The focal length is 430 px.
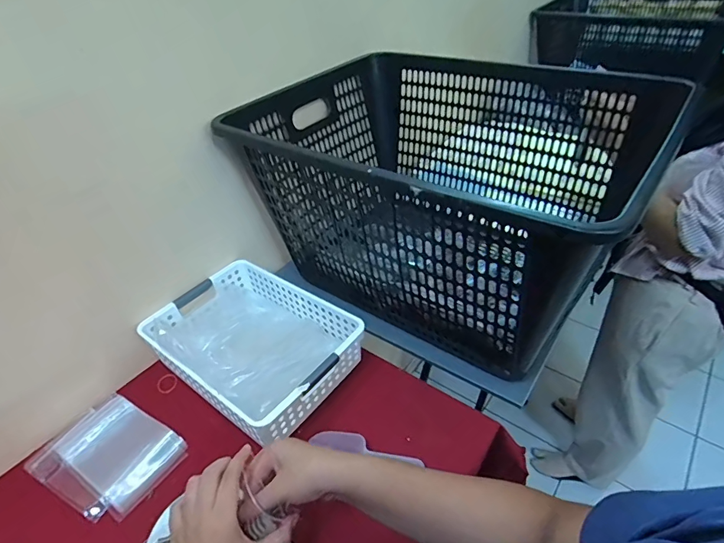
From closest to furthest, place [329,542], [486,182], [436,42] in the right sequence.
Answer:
[329,542] < [486,182] < [436,42]

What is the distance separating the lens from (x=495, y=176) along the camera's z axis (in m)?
0.818

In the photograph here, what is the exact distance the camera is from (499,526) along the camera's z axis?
378mm

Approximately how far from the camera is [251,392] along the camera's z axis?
1.874ft

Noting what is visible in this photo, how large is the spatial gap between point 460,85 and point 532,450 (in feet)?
3.796

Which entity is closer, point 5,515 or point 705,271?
point 5,515

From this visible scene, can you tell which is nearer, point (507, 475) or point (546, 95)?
point (507, 475)

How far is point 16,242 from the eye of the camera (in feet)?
2.467

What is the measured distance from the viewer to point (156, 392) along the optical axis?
0.649 metres

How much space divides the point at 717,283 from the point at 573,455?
2.451ft

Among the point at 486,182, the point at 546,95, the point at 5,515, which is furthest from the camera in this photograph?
the point at 486,182

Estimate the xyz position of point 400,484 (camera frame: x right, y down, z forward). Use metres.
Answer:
(0.036, 0.202, 0.405)

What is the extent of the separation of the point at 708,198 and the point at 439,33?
0.915 metres

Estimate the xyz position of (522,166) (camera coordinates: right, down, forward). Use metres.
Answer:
(0.292, -0.191, 0.772)

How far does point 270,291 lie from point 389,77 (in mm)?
481

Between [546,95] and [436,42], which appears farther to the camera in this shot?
[436,42]

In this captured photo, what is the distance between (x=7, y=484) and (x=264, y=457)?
38.3 cm

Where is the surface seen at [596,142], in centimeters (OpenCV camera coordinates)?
(38.5, -21.1, 69.8)

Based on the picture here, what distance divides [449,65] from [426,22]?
0.550m

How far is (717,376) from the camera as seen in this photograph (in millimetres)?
1486

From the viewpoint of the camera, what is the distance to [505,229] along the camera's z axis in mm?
401

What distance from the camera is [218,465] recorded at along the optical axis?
0.425 m

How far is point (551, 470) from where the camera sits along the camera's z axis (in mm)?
1323
